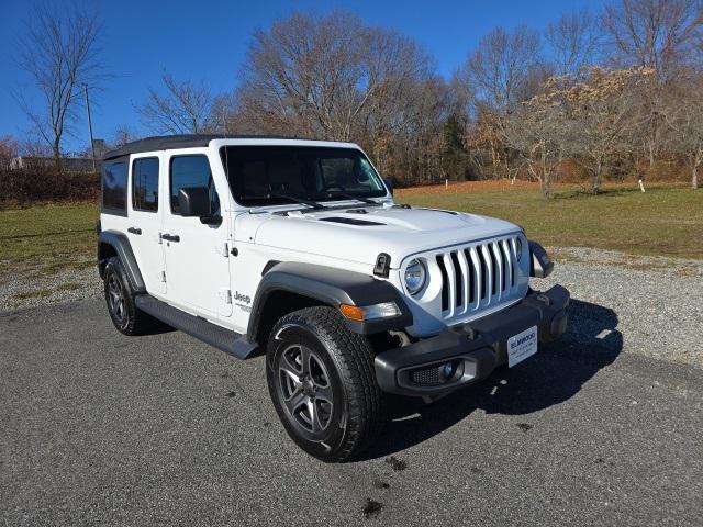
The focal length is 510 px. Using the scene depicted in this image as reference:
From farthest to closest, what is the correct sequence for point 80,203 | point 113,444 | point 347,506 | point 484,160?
point 484,160
point 80,203
point 113,444
point 347,506

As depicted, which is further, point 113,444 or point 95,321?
point 95,321

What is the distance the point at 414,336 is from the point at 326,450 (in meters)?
0.80

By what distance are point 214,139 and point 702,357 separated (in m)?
4.33

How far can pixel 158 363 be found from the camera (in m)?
4.49

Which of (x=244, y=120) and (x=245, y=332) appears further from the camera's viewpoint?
(x=244, y=120)

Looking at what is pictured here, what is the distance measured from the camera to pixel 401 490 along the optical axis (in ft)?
8.71

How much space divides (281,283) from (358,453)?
1045 millimetres

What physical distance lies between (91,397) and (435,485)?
2675 mm

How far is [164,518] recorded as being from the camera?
8.14 feet

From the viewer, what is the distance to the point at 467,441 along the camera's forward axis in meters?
3.09

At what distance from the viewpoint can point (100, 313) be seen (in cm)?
630

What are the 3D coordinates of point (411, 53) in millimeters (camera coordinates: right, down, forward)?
(4997, -17559, 42719)

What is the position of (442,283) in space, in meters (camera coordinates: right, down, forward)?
(0.50, 0.11, 2.82)

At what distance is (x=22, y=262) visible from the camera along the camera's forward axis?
1030 centimetres

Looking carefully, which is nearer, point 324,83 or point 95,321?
point 95,321

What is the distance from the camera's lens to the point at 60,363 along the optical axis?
4590mm

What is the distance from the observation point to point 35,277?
28.8 ft

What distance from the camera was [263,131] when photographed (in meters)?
39.7

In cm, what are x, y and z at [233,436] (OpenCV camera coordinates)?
(-74, 109, 323)

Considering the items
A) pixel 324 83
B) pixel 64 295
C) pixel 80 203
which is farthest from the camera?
pixel 324 83

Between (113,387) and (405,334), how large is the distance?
2.57 m

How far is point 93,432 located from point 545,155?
23.7m
